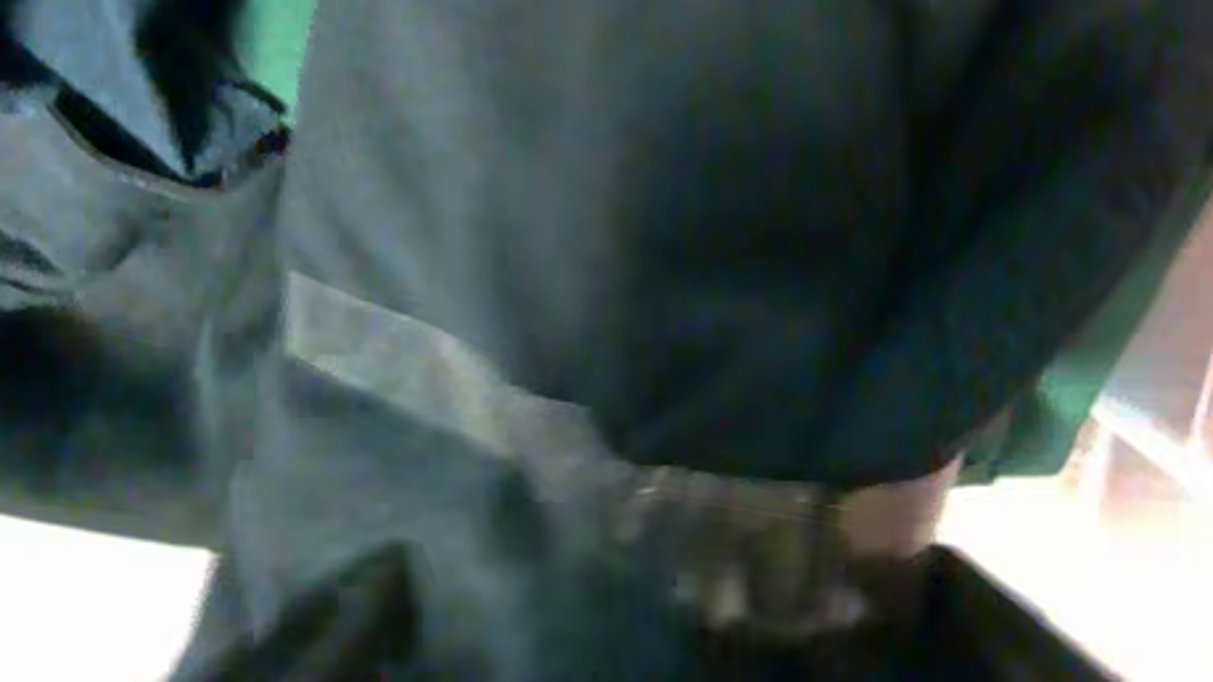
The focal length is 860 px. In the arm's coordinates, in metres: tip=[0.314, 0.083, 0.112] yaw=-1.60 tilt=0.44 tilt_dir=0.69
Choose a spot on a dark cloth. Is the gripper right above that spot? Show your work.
Dark cloth: at (757, 144)
Where the gripper would land: (667, 612)
Error right in the picture ≈ 0.011 m
Error up in the picture ≈ 0.050 m
Picture right, in the arm's axes = (cos(yaw), sin(yaw)) = (cos(-1.60), sin(-1.60)) = (-0.029, -1.000)
Picture up, in the arm's axes = (-sin(yaw), cos(yaw)) = (1.000, -0.029)
Move = error right · picture right + error up · picture up = 0.011 · (-0.029, -1.000) + 0.050 · (1.000, -0.029) = (0.050, -0.012) m
Target = tip + move = (0.314, 0.083) + (0.050, -0.012) = (0.364, 0.071) m
Length of the move = √(0.050² + (-0.012)²) = 0.051 m
Lined up (within 0.02 m)? 0.051 ≥ 0.02, so no
